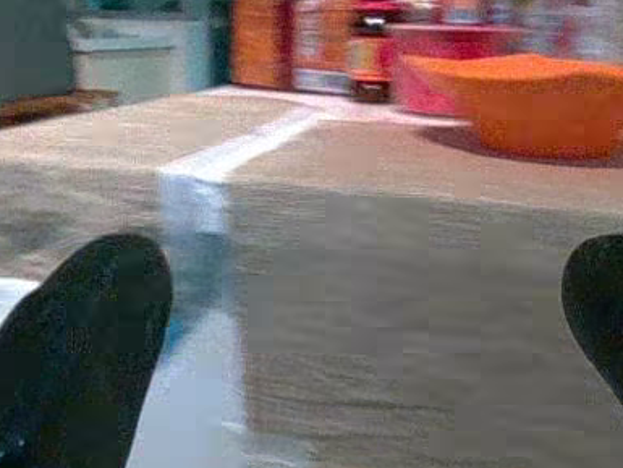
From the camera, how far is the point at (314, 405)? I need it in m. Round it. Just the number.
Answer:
0.38
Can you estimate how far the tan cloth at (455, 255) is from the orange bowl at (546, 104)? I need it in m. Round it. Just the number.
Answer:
0.12
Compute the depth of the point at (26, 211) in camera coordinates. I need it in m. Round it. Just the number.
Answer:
0.38
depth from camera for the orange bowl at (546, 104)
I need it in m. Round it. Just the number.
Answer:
0.37
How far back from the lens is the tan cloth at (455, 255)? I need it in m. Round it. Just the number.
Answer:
0.31
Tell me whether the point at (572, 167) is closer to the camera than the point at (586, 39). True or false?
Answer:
true
